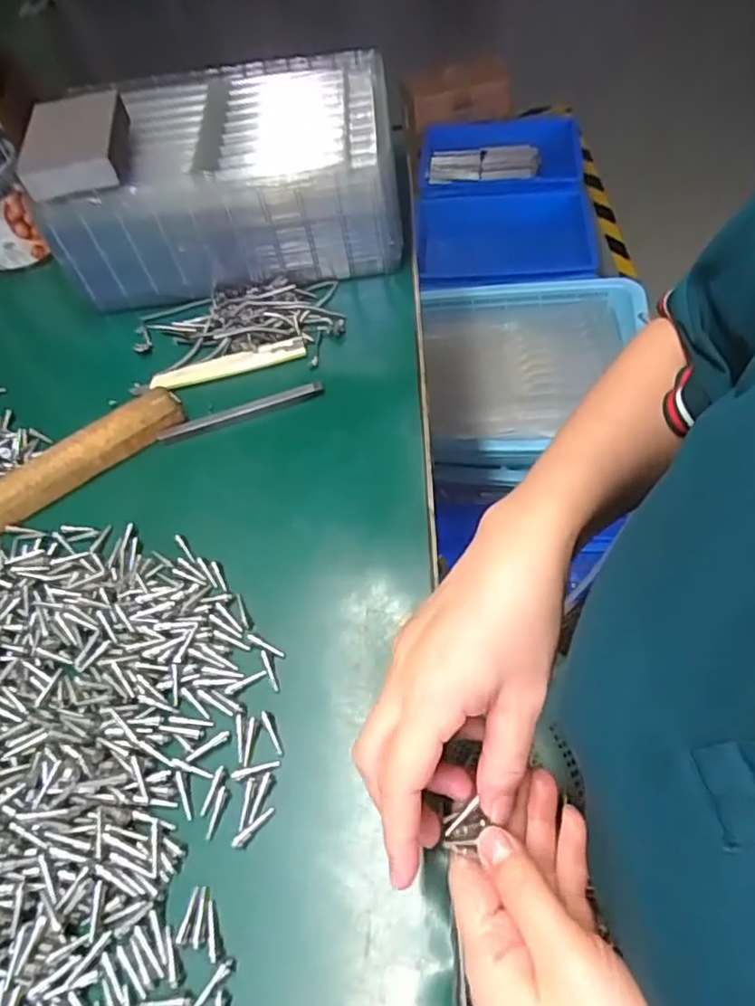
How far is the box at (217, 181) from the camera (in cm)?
54.2
